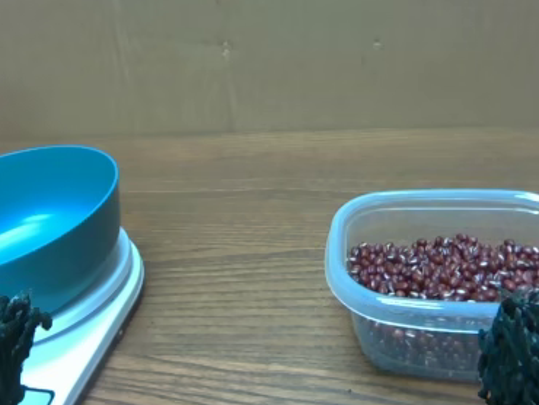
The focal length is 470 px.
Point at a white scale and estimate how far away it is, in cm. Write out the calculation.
Pixel: (72, 345)
Endpoints: (57, 311), (110, 347)
Apparent span = sqrt((110 - 57)^2 + (347 - 311)^2) = 64 px
Actual span: about 4.3 cm
Distance = focal length * actual span / apparent span = 470 * 4.3 / 64 = 31.6 cm
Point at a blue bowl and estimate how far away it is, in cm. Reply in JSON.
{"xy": [3, 229], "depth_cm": 39.6}
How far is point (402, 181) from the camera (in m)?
0.492
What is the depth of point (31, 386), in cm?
28.3
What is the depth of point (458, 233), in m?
0.334
